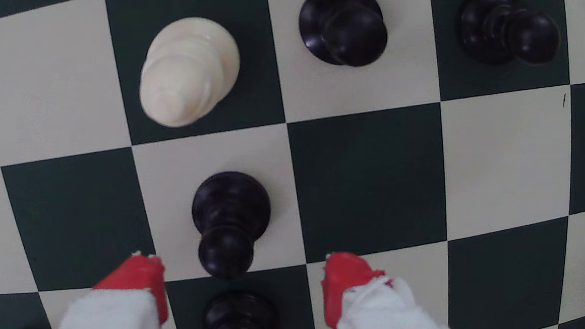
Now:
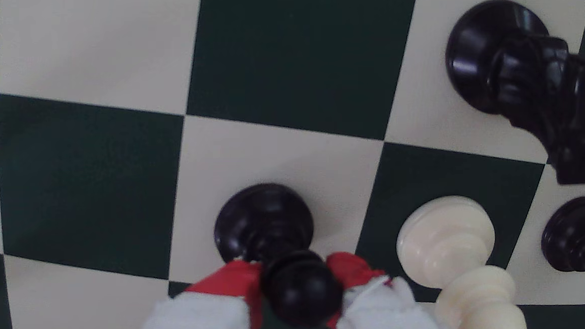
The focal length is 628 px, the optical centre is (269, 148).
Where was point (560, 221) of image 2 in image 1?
[307, 16]
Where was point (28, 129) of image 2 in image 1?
out of view
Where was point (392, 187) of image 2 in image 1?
[127, 32]
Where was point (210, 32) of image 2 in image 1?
out of view
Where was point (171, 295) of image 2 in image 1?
[7, 182]
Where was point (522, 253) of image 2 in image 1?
[290, 64]
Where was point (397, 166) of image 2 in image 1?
[123, 13]
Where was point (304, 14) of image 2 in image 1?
out of view
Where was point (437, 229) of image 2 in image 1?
[164, 49]
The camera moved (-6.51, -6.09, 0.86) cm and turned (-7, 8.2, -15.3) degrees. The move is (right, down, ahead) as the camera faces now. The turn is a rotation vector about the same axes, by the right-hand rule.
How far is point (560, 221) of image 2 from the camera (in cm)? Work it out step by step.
Match in image 1: (307, 16)
Lens distortion: too large to triangulate
Depth by eye ≈ 12.3 cm
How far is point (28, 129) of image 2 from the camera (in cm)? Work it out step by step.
Match in image 1: out of view, so can't triangulate
Depth by eye ≈ 11.1 cm
